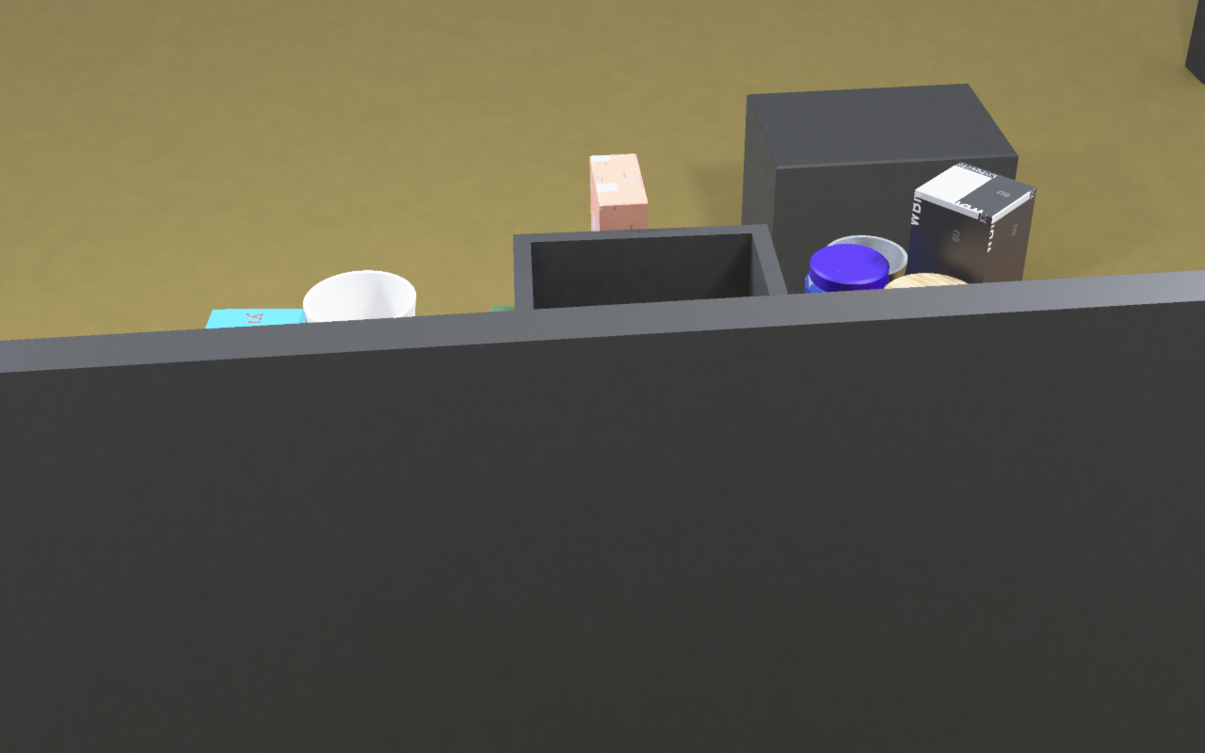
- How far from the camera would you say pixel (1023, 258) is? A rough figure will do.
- 126 centimetres.
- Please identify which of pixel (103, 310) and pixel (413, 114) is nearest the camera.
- Pixel (103, 310).
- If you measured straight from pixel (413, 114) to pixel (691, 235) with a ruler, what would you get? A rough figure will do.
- 255 centimetres.
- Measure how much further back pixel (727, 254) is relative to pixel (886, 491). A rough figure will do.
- 65 centimetres.
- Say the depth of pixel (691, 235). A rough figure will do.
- 122 centimetres.
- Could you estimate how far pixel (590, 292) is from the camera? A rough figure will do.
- 124 centimetres.
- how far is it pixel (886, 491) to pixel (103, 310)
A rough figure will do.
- 261 centimetres.
